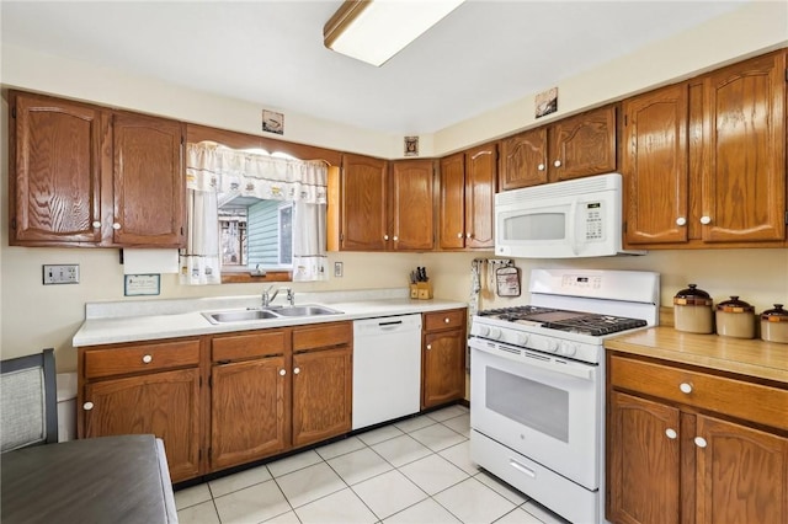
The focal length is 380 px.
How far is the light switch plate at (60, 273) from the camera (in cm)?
224.4
